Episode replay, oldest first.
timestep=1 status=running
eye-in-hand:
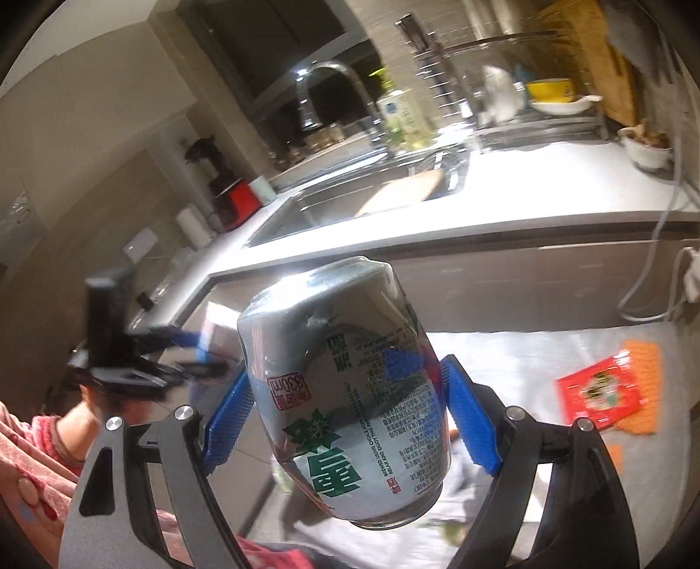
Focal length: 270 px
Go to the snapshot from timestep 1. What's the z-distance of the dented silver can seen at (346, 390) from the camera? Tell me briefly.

That's 8.5 centimetres.

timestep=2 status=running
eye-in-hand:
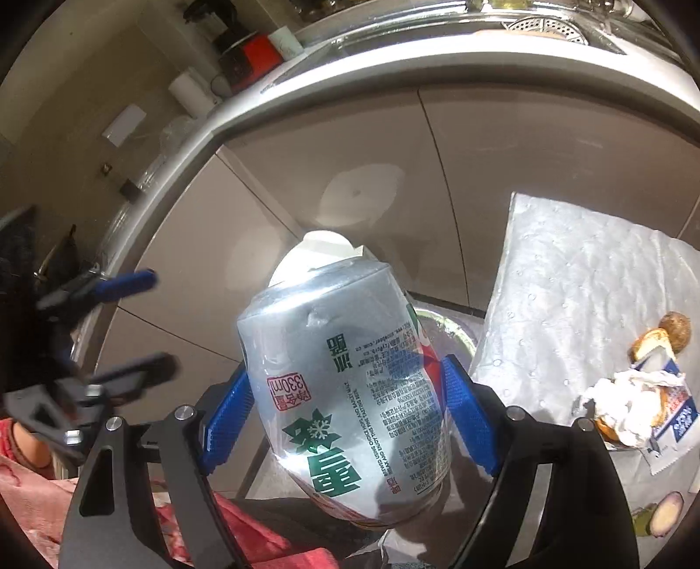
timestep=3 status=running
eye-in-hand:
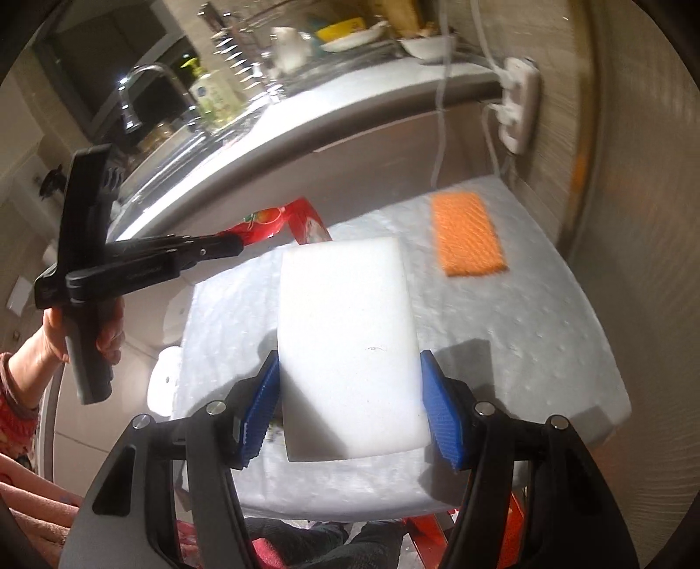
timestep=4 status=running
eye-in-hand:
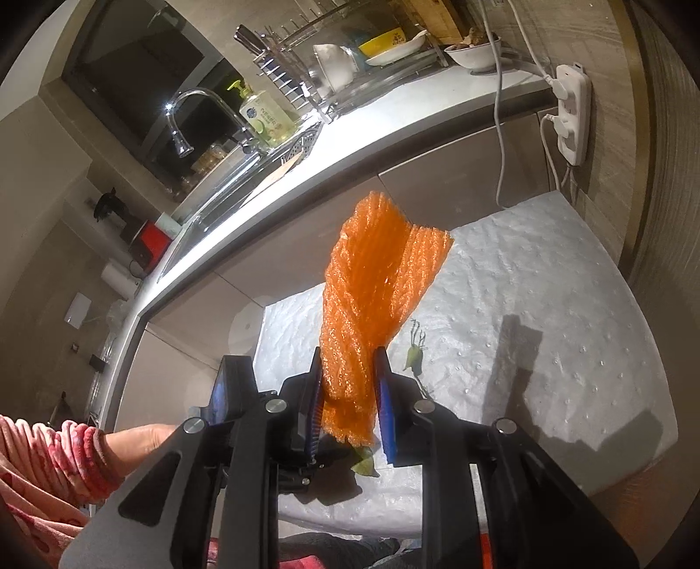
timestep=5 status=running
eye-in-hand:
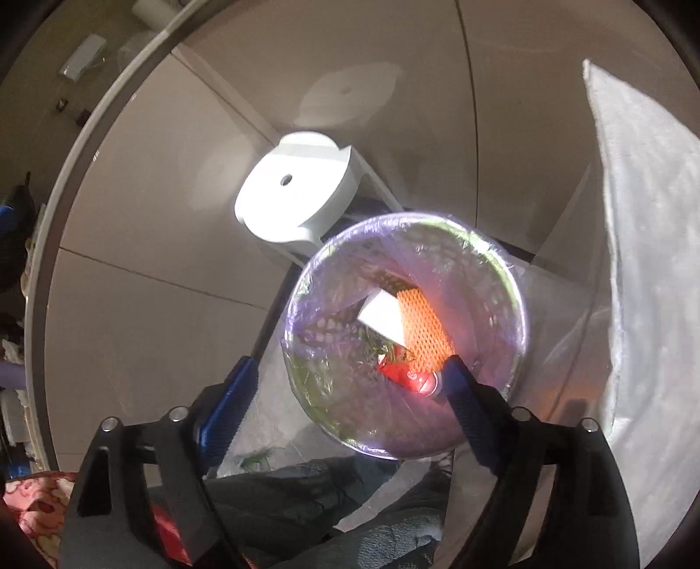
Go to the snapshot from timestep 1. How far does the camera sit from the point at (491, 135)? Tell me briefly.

That's 48.8 centimetres.

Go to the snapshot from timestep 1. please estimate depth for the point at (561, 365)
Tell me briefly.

About 27.6 centimetres from the camera.

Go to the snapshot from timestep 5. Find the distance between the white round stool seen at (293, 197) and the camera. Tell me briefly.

53.3 centimetres.

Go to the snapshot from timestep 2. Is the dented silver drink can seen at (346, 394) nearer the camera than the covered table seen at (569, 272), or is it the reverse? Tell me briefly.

The dented silver drink can is nearer the lens.

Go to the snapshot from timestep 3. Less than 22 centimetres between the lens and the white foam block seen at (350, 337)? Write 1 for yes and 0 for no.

1

